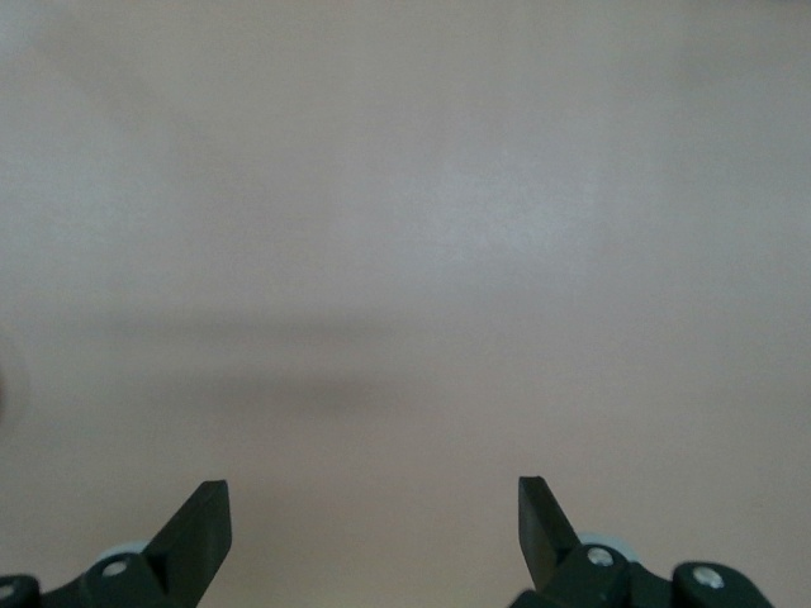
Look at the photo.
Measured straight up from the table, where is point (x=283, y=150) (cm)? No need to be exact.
0 cm.

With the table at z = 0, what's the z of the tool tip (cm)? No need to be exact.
46 cm.

